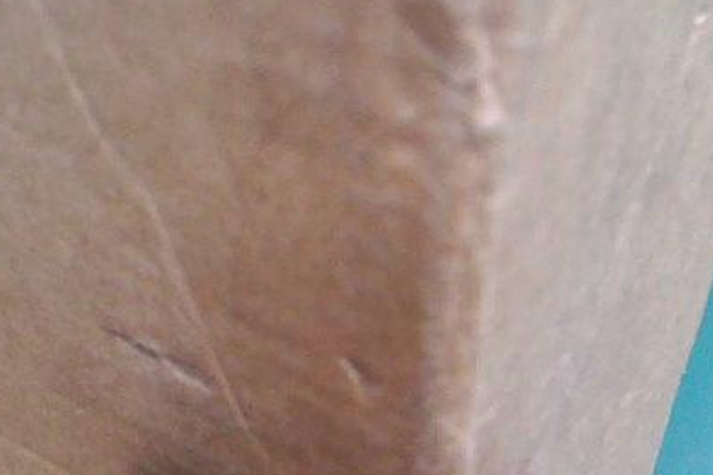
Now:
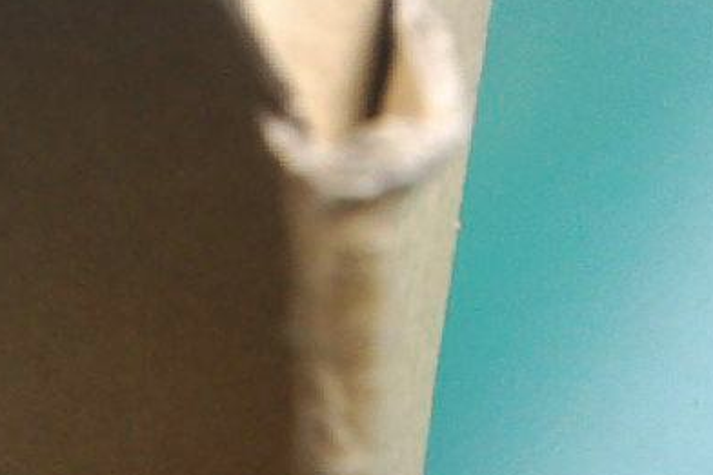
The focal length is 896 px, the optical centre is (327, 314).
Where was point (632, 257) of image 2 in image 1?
out of view
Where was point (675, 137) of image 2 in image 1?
out of view
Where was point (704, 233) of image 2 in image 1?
out of view
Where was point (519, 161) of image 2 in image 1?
out of view
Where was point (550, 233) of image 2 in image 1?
out of view
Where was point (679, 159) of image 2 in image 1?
out of view
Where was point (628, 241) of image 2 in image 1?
out of view
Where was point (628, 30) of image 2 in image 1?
out of view
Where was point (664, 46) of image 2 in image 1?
out of view
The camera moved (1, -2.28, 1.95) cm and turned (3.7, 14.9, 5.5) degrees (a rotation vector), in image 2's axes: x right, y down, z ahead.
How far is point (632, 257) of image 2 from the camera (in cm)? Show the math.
In image 1: out of view, so can't triangulate
Depth by eye ~ 29.3 cm
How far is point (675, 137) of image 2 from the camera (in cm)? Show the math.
In image 1: out of view, so can't triangulate
Depth by eye ~ 32.7 cm
